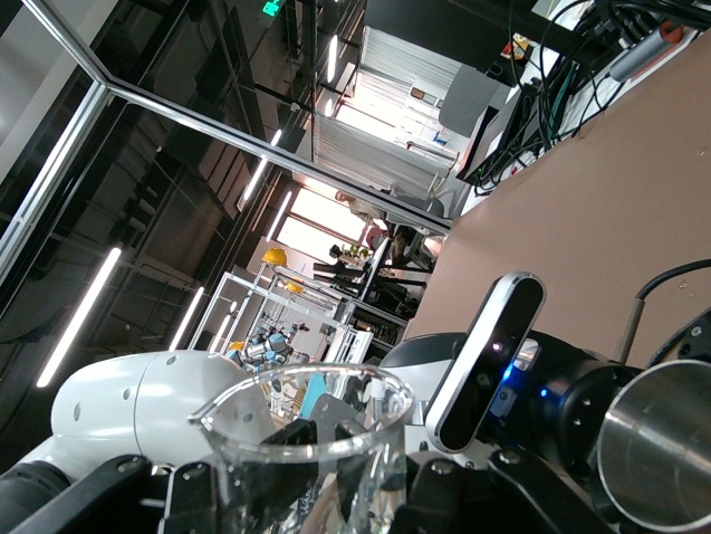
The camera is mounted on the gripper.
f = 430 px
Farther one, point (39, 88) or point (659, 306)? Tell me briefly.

Point (39, 88), by depth.

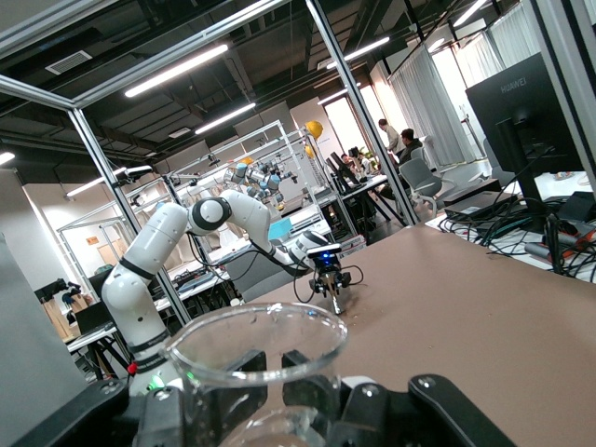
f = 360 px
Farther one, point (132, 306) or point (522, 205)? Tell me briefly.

Point (522, 205), by depth.

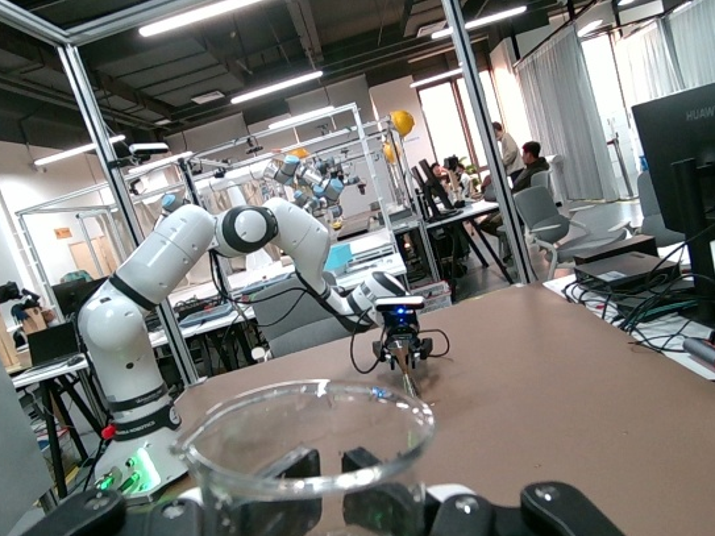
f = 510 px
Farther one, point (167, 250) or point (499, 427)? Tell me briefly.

Point (167, 250), by depth.

